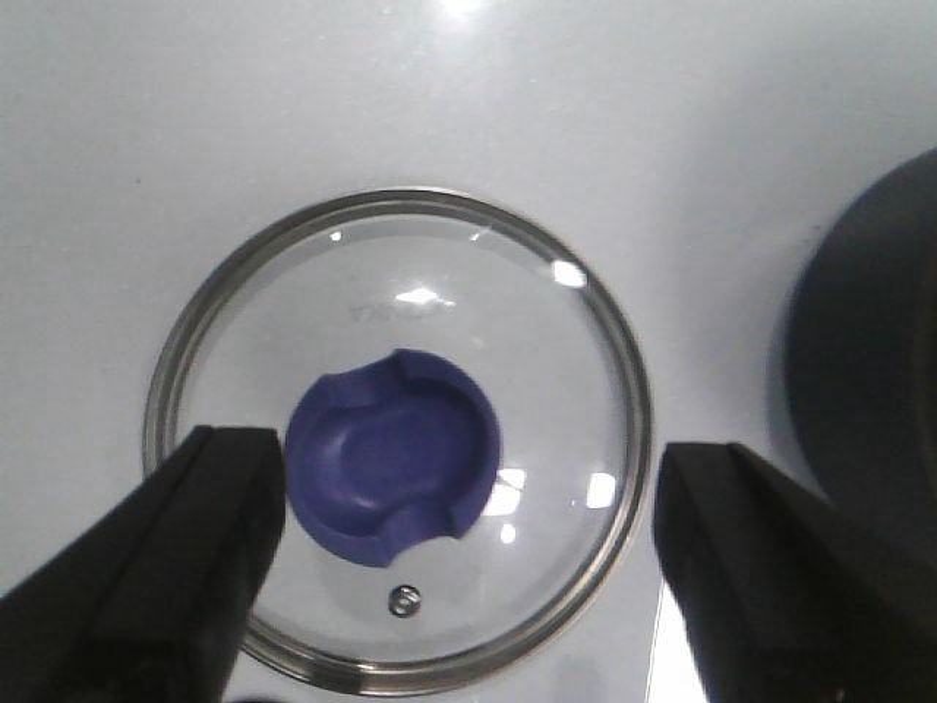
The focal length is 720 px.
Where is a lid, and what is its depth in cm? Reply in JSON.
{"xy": [398, 413], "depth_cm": 20.4}
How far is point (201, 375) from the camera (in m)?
0.250
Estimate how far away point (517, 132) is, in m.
0.256
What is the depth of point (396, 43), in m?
0.255
